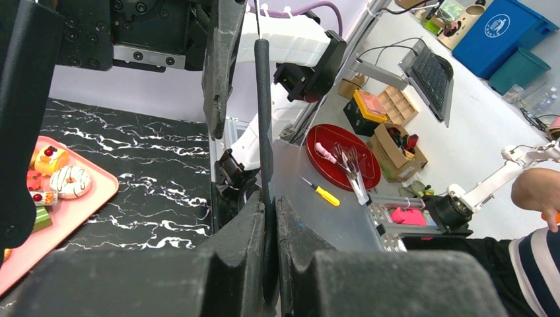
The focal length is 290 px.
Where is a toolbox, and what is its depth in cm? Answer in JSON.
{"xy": [364, 111], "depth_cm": 268.5}
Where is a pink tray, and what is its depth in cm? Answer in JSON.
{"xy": [70, 212], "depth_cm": 54.6}
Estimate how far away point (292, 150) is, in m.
0.95
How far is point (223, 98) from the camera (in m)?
0.14
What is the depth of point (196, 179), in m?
0.72
